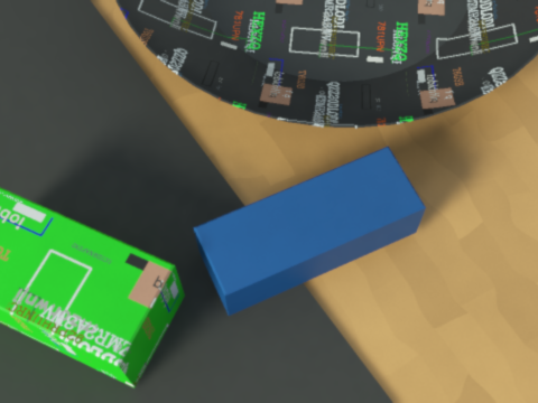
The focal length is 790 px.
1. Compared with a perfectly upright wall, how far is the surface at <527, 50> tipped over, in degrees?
about 49 degrees
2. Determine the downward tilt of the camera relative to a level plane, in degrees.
about 64 degrees
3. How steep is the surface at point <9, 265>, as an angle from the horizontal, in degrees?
about 0 degrees
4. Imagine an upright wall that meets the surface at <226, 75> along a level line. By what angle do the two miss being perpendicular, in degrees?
about 34 degrees
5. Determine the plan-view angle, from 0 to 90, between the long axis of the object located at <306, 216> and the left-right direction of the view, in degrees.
about 25 degrees
